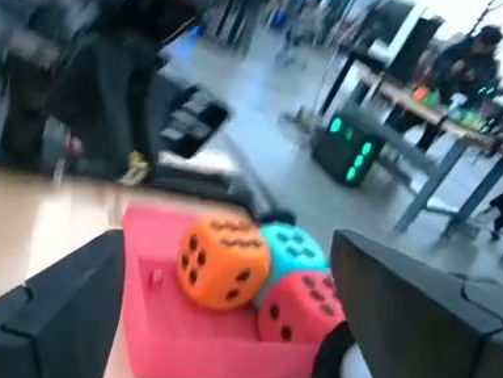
To fit around the big orange die @ x=224, y=251, the fingers should spread 4.1 inches.
Of the red die @ x=299, y=311 and the pink tray @ x=191, y=344, the more distant from the viewpoint is the red die.
